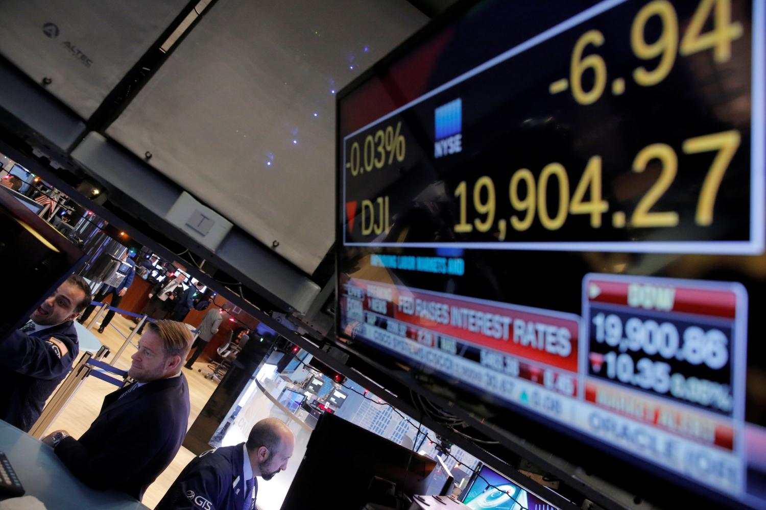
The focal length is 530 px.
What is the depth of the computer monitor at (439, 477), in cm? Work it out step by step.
Edge pixels: (438, 455), (438, 495)
Real size ≈ 27.9 cm
Apparent size = 495 - 455 = 40 px
Distance = focal length × real size / apparent size = 530 × 27.9 / 40 = 369.7 cm
